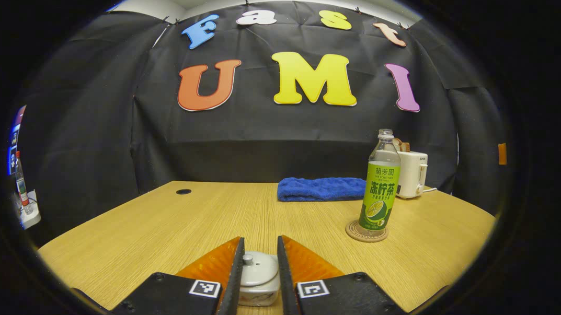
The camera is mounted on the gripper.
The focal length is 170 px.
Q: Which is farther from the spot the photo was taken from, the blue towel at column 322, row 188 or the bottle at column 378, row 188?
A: The blue towel.
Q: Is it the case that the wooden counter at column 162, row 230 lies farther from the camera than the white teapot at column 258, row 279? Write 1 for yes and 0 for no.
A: 1
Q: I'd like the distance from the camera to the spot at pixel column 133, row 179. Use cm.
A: 55.8 centimeters.
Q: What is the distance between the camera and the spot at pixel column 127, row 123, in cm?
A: 53.5 centimeters.
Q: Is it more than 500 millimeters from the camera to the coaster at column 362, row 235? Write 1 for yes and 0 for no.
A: 0
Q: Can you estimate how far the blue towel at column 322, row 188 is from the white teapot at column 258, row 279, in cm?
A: 41.0 centimeters.
